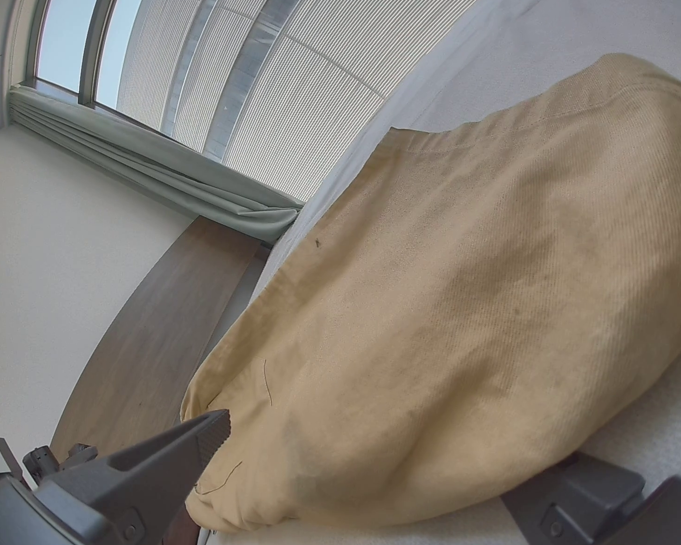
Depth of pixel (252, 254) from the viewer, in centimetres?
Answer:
127.7 cm
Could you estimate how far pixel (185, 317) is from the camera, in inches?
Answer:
35.2 in
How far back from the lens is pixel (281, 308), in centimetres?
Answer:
23.1 cm
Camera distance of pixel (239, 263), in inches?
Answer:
47.2 in
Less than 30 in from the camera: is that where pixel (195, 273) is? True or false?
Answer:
false
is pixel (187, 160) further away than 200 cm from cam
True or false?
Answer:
false
